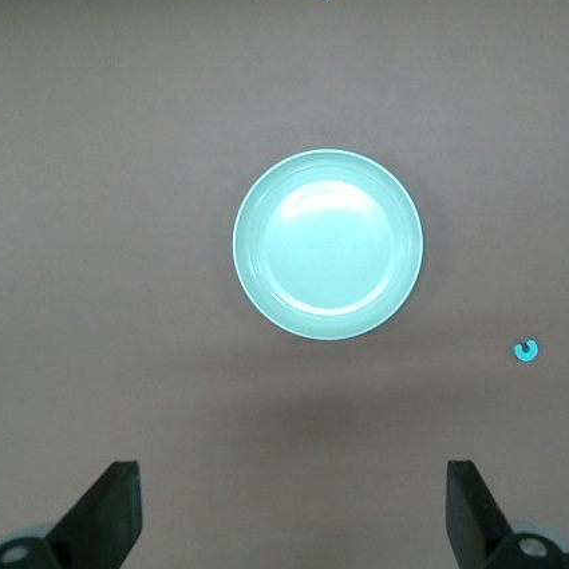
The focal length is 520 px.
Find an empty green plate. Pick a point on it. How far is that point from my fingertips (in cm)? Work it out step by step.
Where the fingertips would meet: at (295, 472), depth ≈ 16.4 cm
Empty green plate: at (326, 244), depth ≈ 55.4 cm
Ahead = object depth - fingertip depth = 55.4 - 16.4 = 39.0 cm
Right of the fingertips ≈ 0.8 cm
Down from the fingertips ≈ -9.6 cm
Straight-line distance = sqrt(ahead^2 + right^2 + down^2) = sqrt(39.0^2 + 0.8^2 + (-9.6)^2) = 40.2 cm
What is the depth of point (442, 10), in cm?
53.5
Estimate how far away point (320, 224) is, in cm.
55.2
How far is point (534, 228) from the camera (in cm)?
55.5
